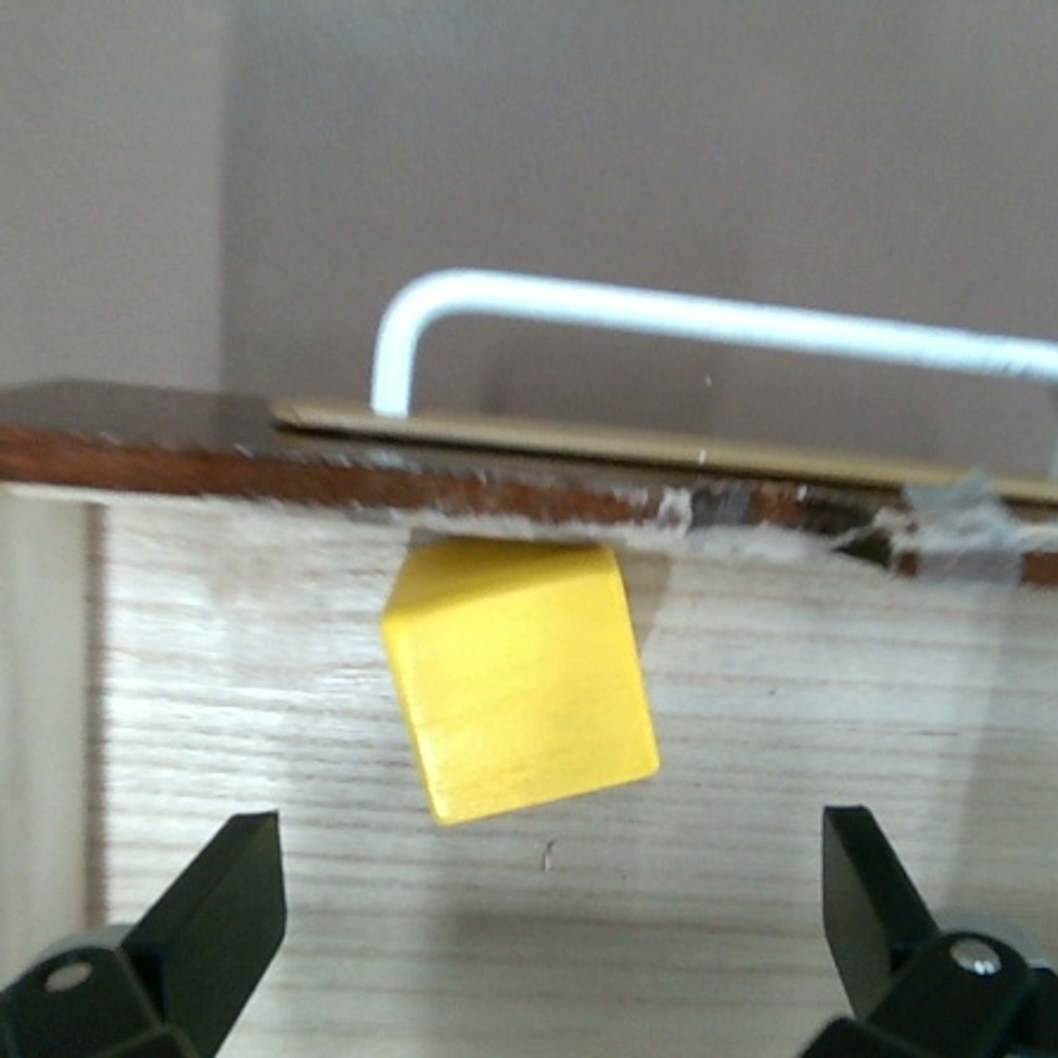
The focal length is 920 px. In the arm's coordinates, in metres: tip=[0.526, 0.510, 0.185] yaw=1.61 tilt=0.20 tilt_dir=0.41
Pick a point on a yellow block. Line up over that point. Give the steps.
Yellow block: at (525, 677)
Spot straight below the gripper: (549, 744)
Offset right in the image ≈ -0.004 m
Offset up in the image ≈ 0.015 m
Image right, in the arm's axes = (cos(yaw), sin(yaw)) = (cos(1.61), sin(1.61)) = (-0.039, 0.999)
Image up, in the arm's axes = (-sin(yaw), cos(yaw)) = (-0.999, -0.039)
Move = offset right × image right + offset up × image up = -0.004 × (-0.039, 0.999) + 0.015 × (-0.999, -0.039) = (-0.015, -0.005) m
New position = tip + move = (0.526, 0.510) + (-0.015, -0.005) = (0.511, 0.505) m
Distance to move = √((-0.015)² + (-0.005)²) = 0.016 m
Lined up before the move (within 0.02 m)? 0.016 < 0.02, so yes
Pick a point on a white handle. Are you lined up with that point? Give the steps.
White handle: at (753, 326)
Spot straight below the gripper: (549, 744)
Offset right in the image ≈ 0.045 m
Offset up in the image ≈ 0.081 m
Image right, in the arm's axes = (cos(yaw), sin(yaw)) = (cos(1.61), sin(1.61)) = (-0.039, 0.999)
Image up, in the arm's axes = (-sin(yaw), cos(yaw)) = (-0.999, -0.039)
Move = offset right × image right + offset up × image up = 0.045 × (-0.039, 0.999) + 0.081 × (-0.999, -0.039) = (-0.083, 0.042) m
New position = tip + move = (0.526, 0.510) + (-0.083, 0.042) = (0.443, 0.552) m
Distance to move = √((-0.083)² + 0.042²) = 0.093 m
Lined up (within 0.02 m)? 0.093 ≥ 0.02, so no
